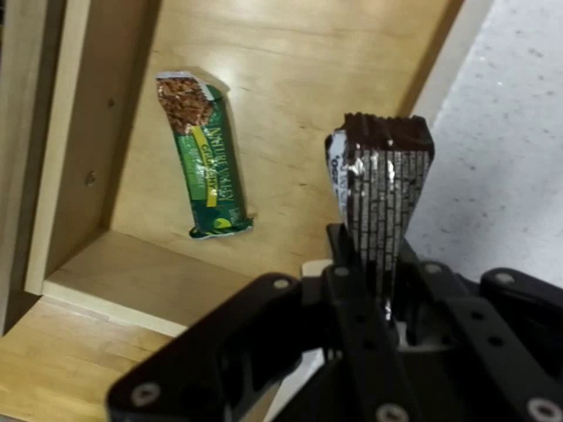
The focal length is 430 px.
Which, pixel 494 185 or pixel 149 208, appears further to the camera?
pixel 149 208

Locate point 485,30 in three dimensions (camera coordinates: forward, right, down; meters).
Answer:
(0.168, 0.081, -0.072)

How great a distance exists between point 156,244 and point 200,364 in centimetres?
31.6

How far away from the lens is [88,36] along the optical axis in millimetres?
240

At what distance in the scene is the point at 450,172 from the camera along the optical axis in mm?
192

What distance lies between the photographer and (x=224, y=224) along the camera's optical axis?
1.159ft

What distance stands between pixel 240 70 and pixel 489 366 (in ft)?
0.953

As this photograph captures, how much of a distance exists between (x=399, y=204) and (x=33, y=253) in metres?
0.261

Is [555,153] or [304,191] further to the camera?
[304,191]

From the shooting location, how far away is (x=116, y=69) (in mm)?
298

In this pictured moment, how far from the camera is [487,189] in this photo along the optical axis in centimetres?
19.4

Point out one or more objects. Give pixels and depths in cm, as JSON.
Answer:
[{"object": "granola wrapper", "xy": [211, 170], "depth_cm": 33.4}, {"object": "open pale-wood drawer", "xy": [282, 176], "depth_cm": 35.8}, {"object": "glossy dark-brown wrapped bar", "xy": [387, 181], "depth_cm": 13.2}, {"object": "desk", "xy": [527, 152], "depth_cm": 18.6}]

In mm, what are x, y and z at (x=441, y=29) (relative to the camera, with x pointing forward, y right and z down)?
(307, 116, -132)

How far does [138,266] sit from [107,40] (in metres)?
0.176

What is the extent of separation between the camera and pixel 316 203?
1.201ft

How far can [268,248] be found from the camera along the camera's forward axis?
0.386m

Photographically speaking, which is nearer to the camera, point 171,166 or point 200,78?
point 200,78

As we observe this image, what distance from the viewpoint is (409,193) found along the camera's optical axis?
134 millimetres
